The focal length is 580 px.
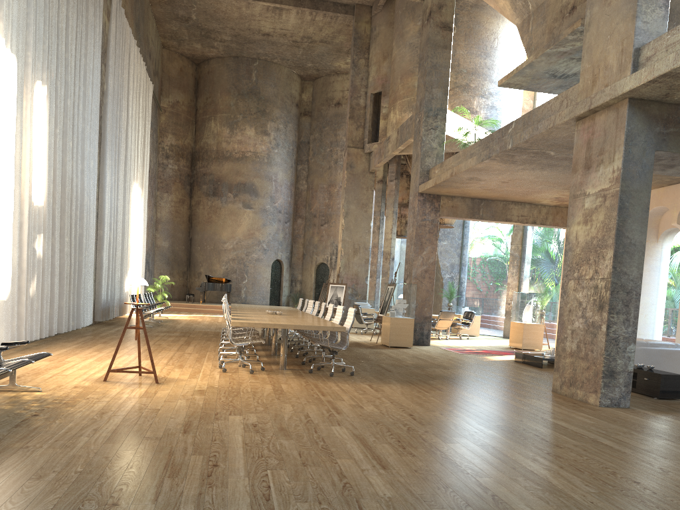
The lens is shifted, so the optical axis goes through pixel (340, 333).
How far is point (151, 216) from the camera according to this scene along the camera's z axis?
2486 cm

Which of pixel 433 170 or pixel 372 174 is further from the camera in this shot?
pixel 372 174

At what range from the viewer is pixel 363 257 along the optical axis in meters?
21.6

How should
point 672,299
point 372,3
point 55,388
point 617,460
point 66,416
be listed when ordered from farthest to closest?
point 672,299 → point 372,3 → point 55,388 → point 66,416 → point 617,460

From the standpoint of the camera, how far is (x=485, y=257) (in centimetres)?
3766

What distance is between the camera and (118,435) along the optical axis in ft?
15.3

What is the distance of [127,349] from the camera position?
10346mm

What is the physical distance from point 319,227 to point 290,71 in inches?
291

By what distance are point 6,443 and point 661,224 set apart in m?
13.1

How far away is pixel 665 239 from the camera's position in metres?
33.3

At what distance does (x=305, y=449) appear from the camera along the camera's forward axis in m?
4.61

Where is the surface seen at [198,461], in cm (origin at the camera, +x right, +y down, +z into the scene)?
(-100, 90, 414)

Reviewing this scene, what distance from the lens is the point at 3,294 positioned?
8635 mm

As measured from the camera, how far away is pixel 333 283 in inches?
790

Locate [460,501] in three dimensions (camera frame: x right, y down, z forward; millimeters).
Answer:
(754, 1050, 3651)

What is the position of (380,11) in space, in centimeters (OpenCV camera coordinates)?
(144, -1135, 2055)

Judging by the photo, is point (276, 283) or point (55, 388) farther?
point (276, 283)

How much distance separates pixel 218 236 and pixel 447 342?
14358 millimetres

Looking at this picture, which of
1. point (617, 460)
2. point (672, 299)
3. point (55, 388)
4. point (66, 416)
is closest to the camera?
point (617, 460)

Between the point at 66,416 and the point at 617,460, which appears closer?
the point at 617,460

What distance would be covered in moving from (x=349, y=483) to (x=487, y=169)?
9.22m

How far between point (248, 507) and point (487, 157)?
29.9 feet

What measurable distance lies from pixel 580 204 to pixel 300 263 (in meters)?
22.3
